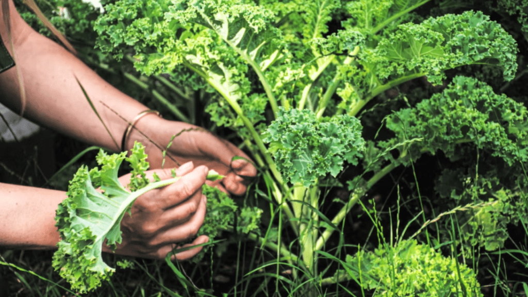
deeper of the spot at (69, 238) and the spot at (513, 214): The spot at (513, 214)
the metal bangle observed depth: 73 cm
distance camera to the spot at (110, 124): 76 cm
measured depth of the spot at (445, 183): 68 cm
